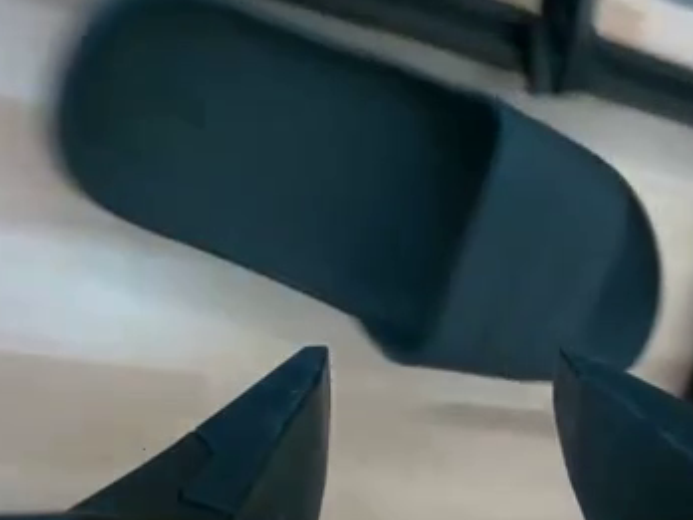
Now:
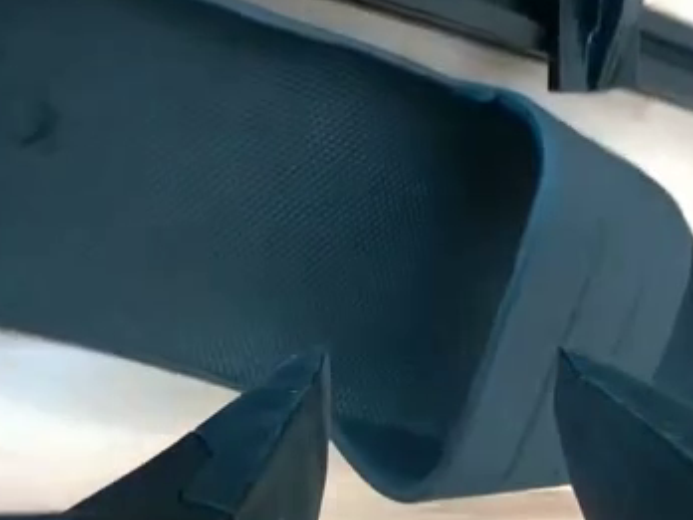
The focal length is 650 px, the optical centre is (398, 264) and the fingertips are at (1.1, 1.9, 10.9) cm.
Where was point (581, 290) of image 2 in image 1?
[531, 236]
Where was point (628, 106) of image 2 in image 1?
[593, 108]
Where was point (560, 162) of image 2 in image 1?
[517, 144]
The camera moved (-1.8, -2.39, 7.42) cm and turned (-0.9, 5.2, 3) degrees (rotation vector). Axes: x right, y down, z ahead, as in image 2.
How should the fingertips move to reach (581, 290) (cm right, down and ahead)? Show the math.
Same point in image 1: (531, 236)
Lens distortion: small
Without the rotation = (531, 236) rotated by (0.9, -5.2, -3) degrees = (469, 221)
Disparity in x = 469 - 581 = -112 px
Pixels from centre = 469 - 398 = 71 px
Depth = (focal length * move right - pixels from centre * move ahead) / disparity = (650 * (-1.8) - 71 * 7.42) / (-112) = (-1170 - 526.82) / (-112) = -1696.82 / (-112) = 15.2 cm
Right of the camera = (x - centre x) * depth / focal length = (581 - 398) * 15.2 / 650 = 4.3 cm
Down from the camera = (y - centre y) * depth / focal length = (290 - 264) * 15.2 / 650 = 0.6 cm
Offset = (right, down, depth) - fingertips = (4.3, 0.6, 15.2) - (1.1, 1.9, 10.9) = (3.2, -1.3, 4.3) cm
Between the fingers? no
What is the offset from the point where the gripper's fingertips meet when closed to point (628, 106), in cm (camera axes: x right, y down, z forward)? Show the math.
Same point in image 1: (593, 108)
Lens distortion: small
Without the rotation = (593, 108) rotated by (0.9, -5.2, -3) degrees = (522, 92)
Disparity in x = 522 - 628 = -106 px
Pixels from centre = 522 - 398 = 124 px
Depth = (focal length * move right - pixels from centre * move ahead) / disparity = (650 * (-1.8) - 124 * 7.42) / (-106) = (-1170 - 920.08) / (-106) = -2090.08 / (-106) = 19.7 cm
Right of the camera = (x - centre x) * depth / focal length = (628 - 398) * 19.7 / 650 = 7.0 cm
Down from the camera = (y - centre y) * depth / focal length = (106 - 264) * 19.7 / 650 = -4.8 cm
Offset = (right, down, depth) - fingertips = (7.0, -4.8, 19.7) - (1.1, 1.9, 10.9) = (5.9, -6.7, 8.8) cm
Between the fingers? no
